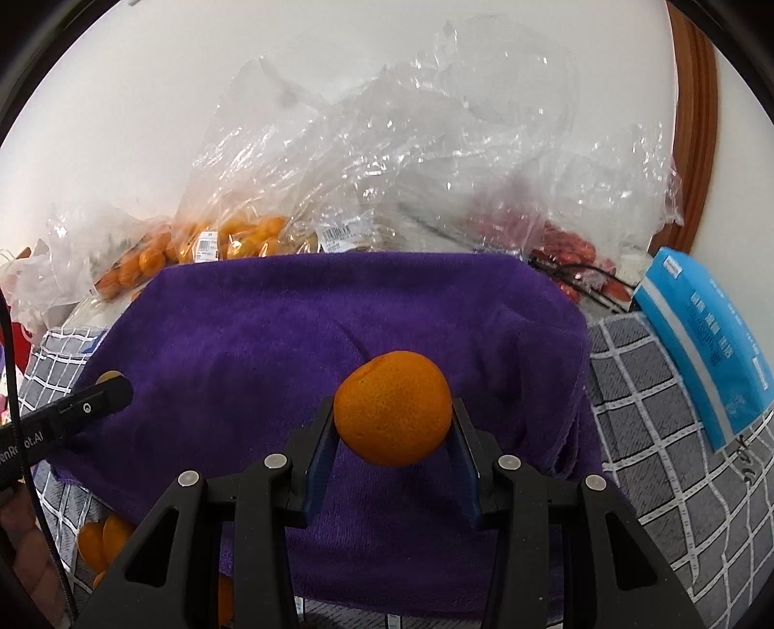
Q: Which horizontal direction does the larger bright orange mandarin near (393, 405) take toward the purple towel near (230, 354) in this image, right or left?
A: left
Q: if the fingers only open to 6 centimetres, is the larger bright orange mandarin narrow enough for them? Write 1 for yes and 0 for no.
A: 1
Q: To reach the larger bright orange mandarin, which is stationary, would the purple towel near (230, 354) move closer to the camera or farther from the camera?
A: closer
